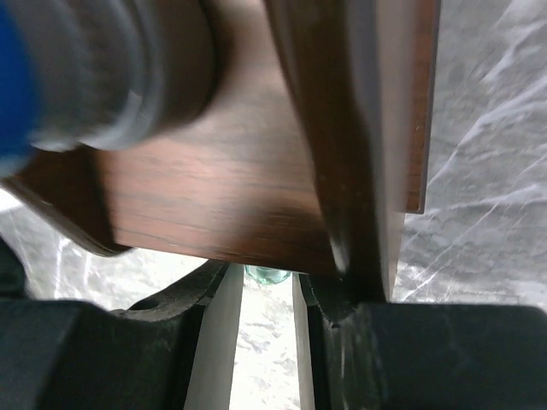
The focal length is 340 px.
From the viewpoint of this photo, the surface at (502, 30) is 113 millimeters away.
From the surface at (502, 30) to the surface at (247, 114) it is 104 millimeters.
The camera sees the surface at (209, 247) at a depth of 86 millimeters.
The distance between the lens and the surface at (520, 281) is 142 millimeters.
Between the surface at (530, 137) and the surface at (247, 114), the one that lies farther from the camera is the surface at (530, 137).
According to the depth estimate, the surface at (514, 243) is 137 millimeters from the camera.
